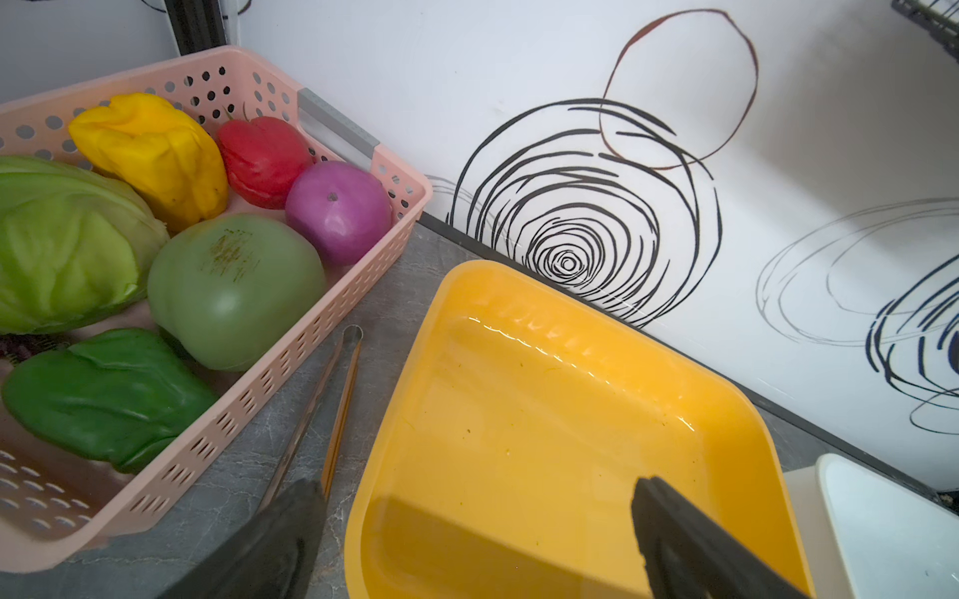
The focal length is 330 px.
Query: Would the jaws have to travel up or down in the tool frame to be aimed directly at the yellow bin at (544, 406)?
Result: down
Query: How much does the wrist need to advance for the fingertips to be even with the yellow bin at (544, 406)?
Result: 7.3 inches
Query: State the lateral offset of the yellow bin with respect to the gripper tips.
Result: 2.7 inches to the right
